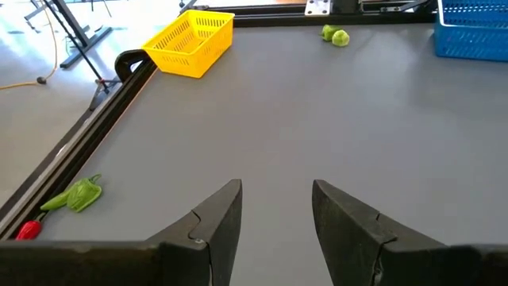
The forward distance from the fingertips along the tool axis to the red chili at (30, 229) is 13 cm.
The left/right gap between the gripper fingers and the red chili at (30, 229) measures 26 cm left.
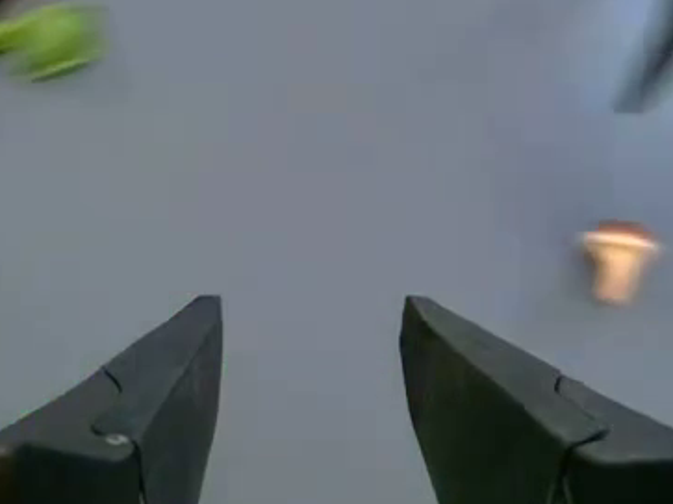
The forward distance from the fingertips along the tool axis to the small tan-capped toy mushroom at (622, 247) is 14 cm.
The left/right gap between the gripper fingers and the small tan-capped toy mushroom at (622, 247) measures 14 cm right.
